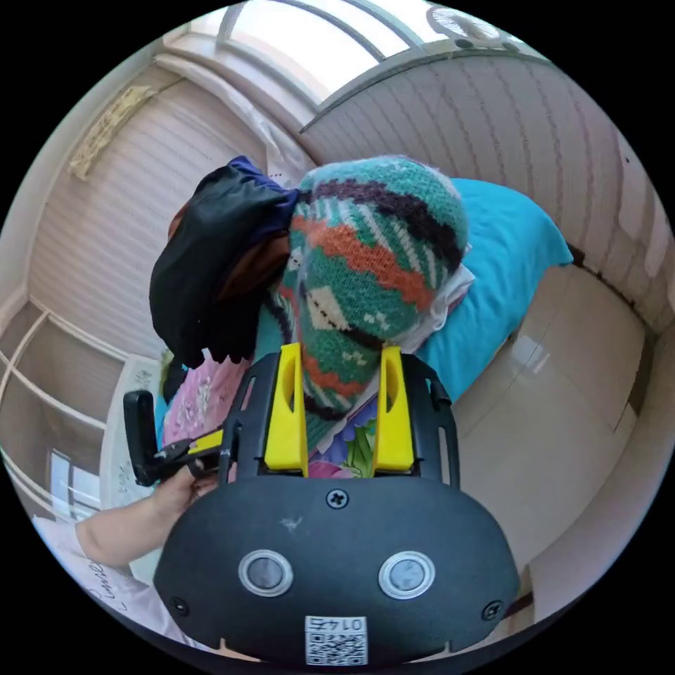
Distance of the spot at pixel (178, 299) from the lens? 0.227 meters
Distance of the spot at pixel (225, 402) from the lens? 0.533 meters
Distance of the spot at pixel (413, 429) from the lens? 0.068 meters
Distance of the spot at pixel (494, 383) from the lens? 0.610 meters
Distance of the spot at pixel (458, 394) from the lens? 0.265 meters
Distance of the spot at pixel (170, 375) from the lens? 1.220 meters
